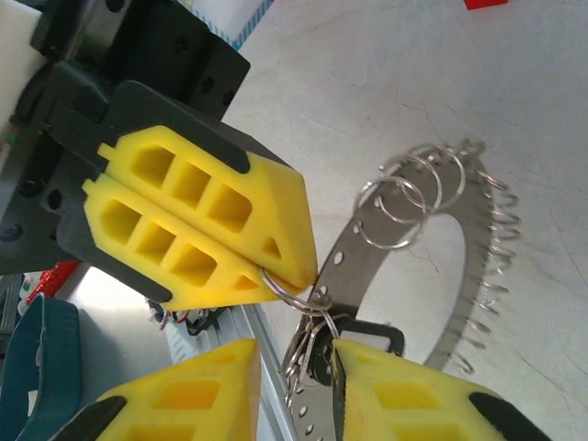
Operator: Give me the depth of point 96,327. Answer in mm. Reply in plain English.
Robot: It's 595 mm away.
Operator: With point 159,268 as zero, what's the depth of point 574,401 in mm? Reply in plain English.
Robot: 88 mm more distance.
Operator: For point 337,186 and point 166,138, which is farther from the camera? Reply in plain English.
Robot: I'd go with point 337,186.
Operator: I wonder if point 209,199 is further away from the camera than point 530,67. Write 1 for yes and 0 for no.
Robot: 0
